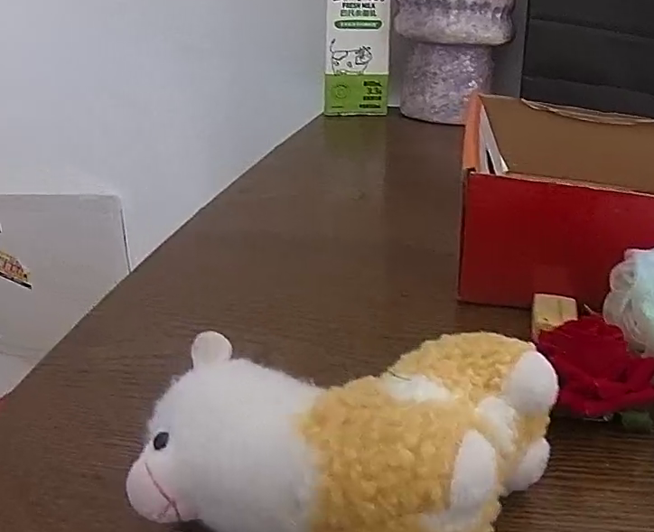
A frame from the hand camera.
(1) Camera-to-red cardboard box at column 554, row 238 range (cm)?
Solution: 31.5cm
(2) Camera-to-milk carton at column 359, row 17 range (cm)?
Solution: 72.0cm
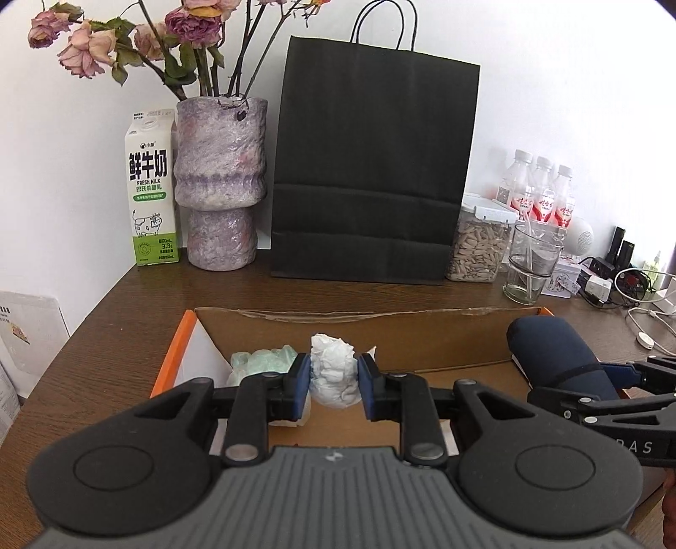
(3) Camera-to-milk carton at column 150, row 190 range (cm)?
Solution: 37.9cm
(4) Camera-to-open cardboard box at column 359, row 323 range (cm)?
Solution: 24.4cm
